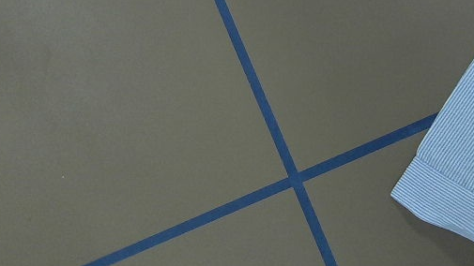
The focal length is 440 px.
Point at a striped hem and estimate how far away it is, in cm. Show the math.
Pixel: (443, 203)
Edges: (451, 230), (473, 194)
Apparent size = √((473 - 451)² + (230 - 194)²) = 42 px
Real size ≈ 3.7 cm
Depth = focal length × real size / apparent size = 440 × 3.7 / 42 = 38.8 cm
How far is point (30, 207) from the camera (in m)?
0.45
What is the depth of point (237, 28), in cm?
44.3
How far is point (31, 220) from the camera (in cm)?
44.4
